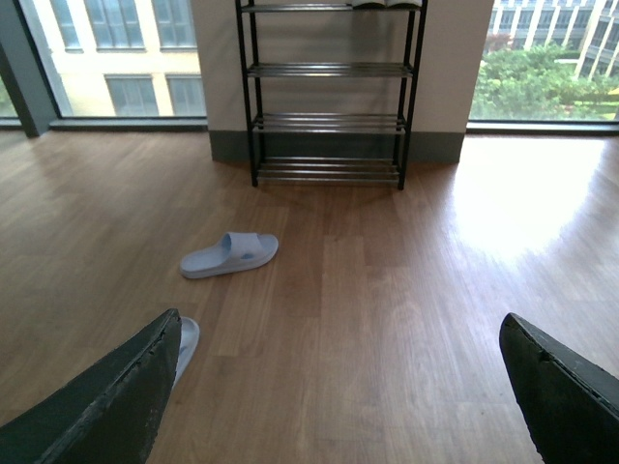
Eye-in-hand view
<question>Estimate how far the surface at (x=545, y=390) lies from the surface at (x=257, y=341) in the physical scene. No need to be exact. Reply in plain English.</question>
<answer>About 27 inches apart.</answer>
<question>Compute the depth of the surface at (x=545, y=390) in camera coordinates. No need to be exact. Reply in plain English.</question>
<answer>Looks like 3 inches.</answer>
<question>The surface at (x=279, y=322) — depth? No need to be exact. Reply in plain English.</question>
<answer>31 inches.</answer>
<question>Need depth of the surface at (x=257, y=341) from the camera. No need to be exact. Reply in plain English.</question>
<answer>That's 29 inches.</answer>
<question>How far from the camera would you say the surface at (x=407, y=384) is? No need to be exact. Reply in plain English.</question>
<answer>Estimated at 26 inches.</answer>
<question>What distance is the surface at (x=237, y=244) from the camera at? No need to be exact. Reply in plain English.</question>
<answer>Roughly 37 inches.</answer>
